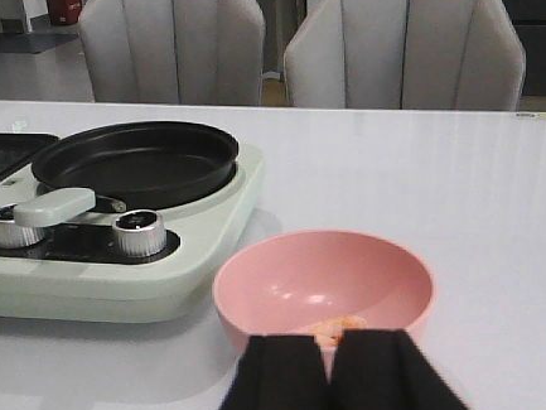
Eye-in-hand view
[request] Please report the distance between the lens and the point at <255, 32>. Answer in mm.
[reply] 1667 mm
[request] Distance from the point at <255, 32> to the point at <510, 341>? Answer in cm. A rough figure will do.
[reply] 139 cm
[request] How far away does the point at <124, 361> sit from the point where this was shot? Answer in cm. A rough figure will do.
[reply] 40 cm
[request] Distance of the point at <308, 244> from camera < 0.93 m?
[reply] Yes
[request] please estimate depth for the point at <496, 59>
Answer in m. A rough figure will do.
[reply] 1.17 m
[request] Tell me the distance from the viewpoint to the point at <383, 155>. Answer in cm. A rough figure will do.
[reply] 72 cm
